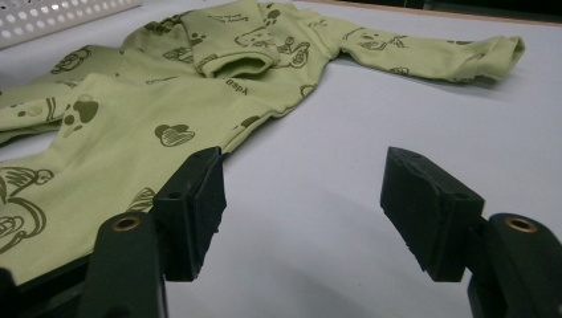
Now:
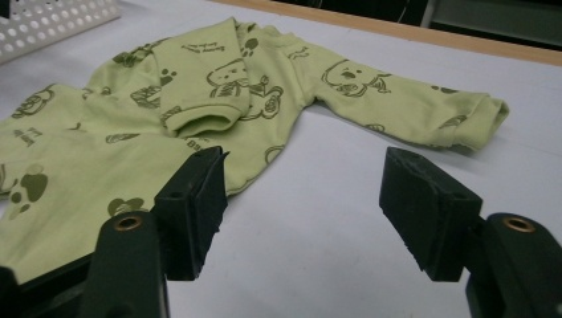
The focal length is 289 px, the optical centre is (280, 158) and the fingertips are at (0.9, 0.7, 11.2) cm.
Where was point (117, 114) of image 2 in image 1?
[153, 65]
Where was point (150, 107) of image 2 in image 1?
[183, 62]
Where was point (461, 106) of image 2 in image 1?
[479, 50]
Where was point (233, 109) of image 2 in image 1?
[266, 56]
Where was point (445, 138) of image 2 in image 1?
[468, 69]
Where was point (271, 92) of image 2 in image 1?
[297, 48]
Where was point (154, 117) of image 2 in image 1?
[189, 67]
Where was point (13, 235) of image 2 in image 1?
[70, 147]
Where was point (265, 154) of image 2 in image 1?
[300, 89]
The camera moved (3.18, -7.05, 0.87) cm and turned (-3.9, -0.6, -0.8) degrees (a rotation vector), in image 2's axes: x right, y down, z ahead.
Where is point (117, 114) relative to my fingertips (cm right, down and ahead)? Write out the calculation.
Same point in image 1: (153, 65)
Lens distortion: small
With the camera's turn undone = (153, 65) rotated by (3.9, 0.6, 0.8) degrees = (155, 41)
Parallax in y = 41 - 114 = -73 px
Pixels from centre = 41 - 158 = -117 px
Depth = (focal length * move down - pixels from centre * move ahead) / parallax = (289 * (-7.05) - (-117) * 0.87) / (-73) = (-2037.45 - (-101.79)) / (-73) = -1935.66 / (-73) = 26.5 cm
Right of the camera = (x - centre x) * depth / focal length = (117 - 280) * 26.5 / 289 = -14.9 cm
Down from the camera = (y - centre y) * depth / focal length = (114 - 158) * 26.5 / 289 = -4.0 cm
Offset = (right, down, depth) - fingertips = (-14.9, -4.0, 26.5) - (0.9, 0.7, 11.2) = (-15.8, -4.7, 15.3) cm
Between the fingers? no
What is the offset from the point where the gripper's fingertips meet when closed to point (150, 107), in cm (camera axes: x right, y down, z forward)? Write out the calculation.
Same point in image 1: (183, 62)
Lens distortion: small
With the camera's turn undone = (183, 62) rotated by (3.9, 0.6, 0.8) degrees = (185, 39)
Parallax in y = 39 - 107 = -68 px
Pixels from centre = 39 - 158 = -119 px
Depth = (focal length * move down - pixels from centre * move ahead) / parallax = (289 * (-7.05) - (-119) * 0.87) / (-68) = (-2037.45 - (-103.53)) / (-68) = -1933.92 / (-68) = 28.4 cm
Right of the camera = (x - centre x) * depth / focal length = (150 - 280) * 28.4 / 289 = -12.8 cm
Down from the camera = (y - centre y) * depth / focal length = (107 - 158) * 28.4 / 289 = -5.0 cm
Offset = (right, down, depth) - fingertips = (-12.8, -5.0, 28.4) - (0.9, 0.7, 11.2) = (-13.7, -5.7, 17.2) cm
Between the fingers? no
